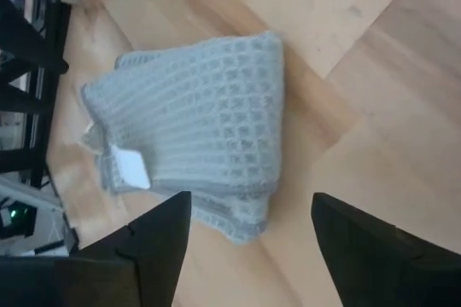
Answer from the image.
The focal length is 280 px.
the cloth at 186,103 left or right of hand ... Left
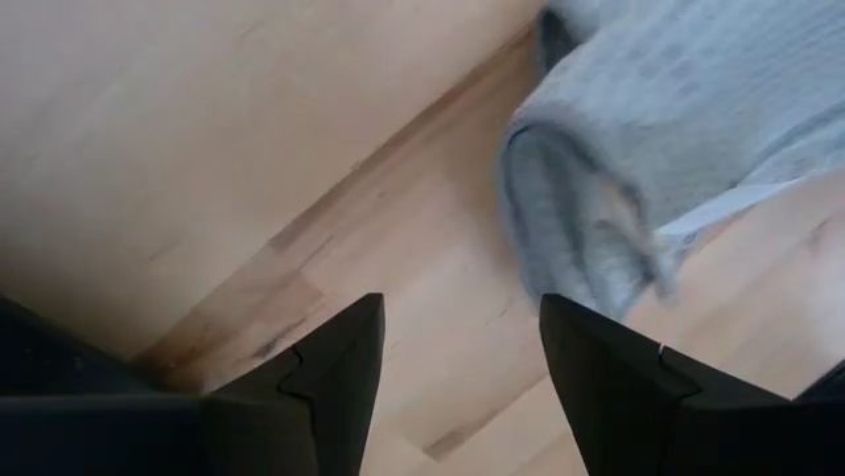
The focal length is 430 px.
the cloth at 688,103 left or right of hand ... Right
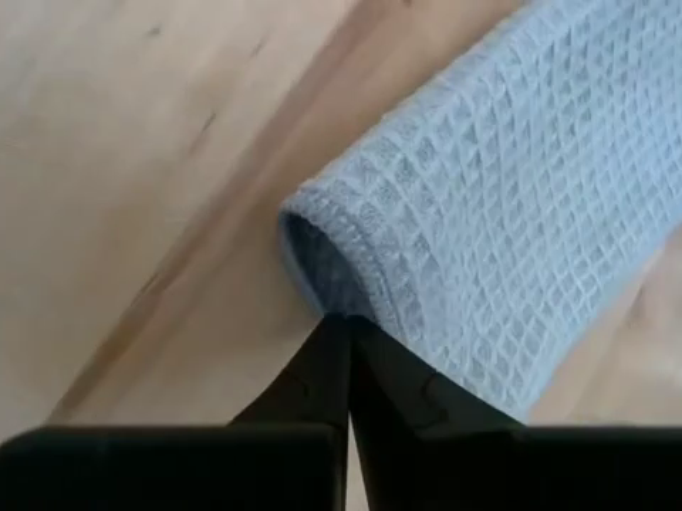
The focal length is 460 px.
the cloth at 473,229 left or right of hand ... Right
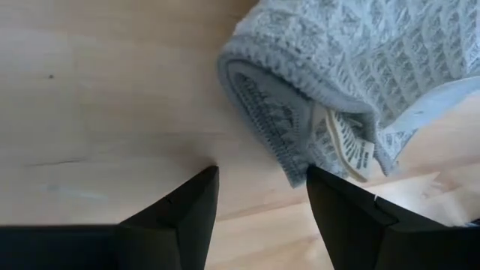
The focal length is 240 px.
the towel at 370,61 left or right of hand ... Right
